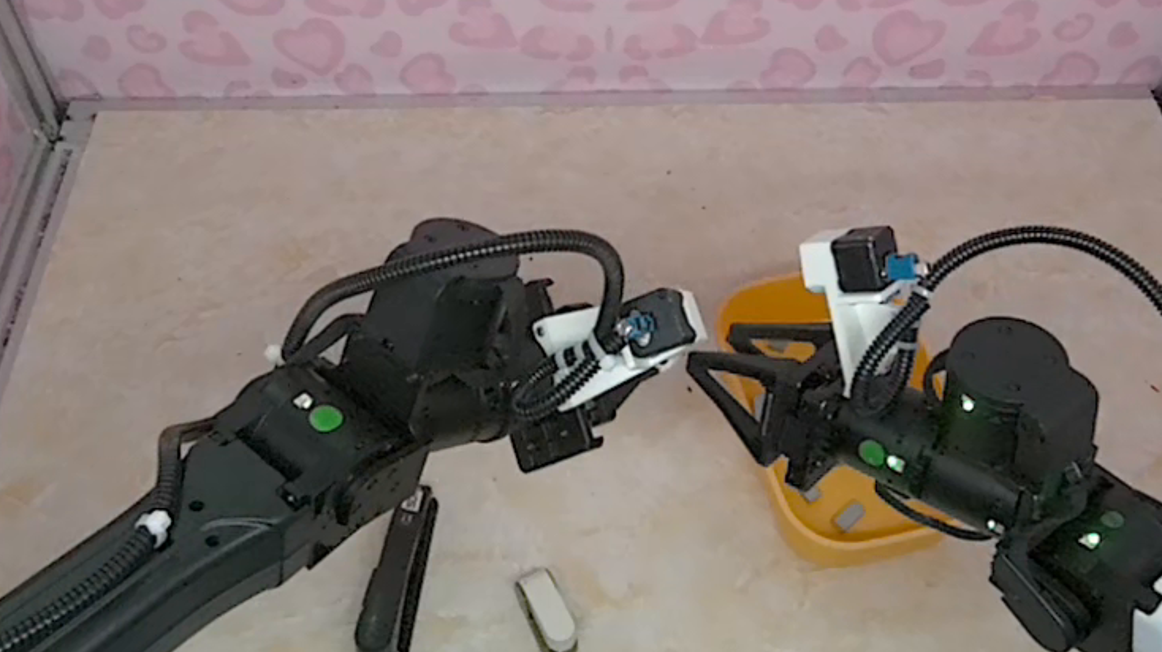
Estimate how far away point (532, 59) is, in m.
1.236
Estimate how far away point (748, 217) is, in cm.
114.1
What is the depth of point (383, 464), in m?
0.551
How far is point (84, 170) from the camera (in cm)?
119.5
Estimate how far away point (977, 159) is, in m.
1.197
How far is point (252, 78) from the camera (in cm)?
124.9
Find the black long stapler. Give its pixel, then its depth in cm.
(394, 583), 86.8 cm
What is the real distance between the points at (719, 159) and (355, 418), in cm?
69.3
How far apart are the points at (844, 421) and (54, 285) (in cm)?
76.3
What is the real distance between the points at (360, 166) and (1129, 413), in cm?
74.0
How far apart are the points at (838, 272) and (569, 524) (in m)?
0.384
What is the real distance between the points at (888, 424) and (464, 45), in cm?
68.7
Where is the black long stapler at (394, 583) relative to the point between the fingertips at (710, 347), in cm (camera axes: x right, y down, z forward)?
-21.5, 18.7, 11.7
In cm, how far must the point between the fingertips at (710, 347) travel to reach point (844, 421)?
10.9
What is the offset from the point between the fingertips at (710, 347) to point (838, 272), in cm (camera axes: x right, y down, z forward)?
6.0, -5.3, -8.9
